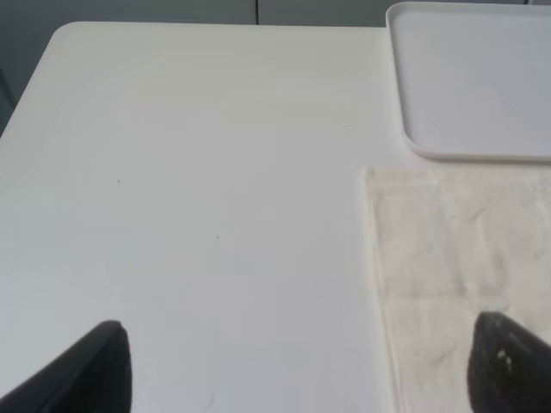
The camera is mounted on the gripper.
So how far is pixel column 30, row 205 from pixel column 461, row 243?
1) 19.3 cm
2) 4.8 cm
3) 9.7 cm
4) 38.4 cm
4)
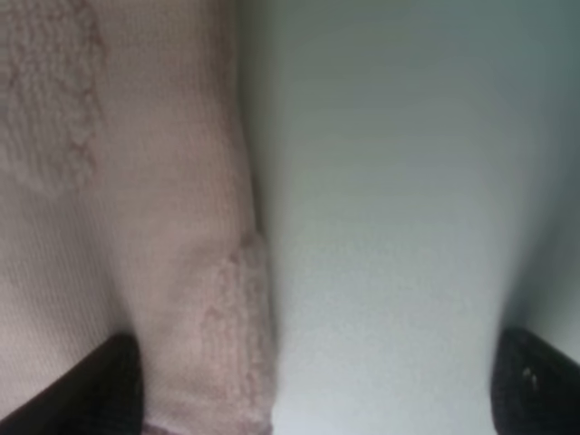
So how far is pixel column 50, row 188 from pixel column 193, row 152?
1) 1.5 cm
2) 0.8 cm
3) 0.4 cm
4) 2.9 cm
4)
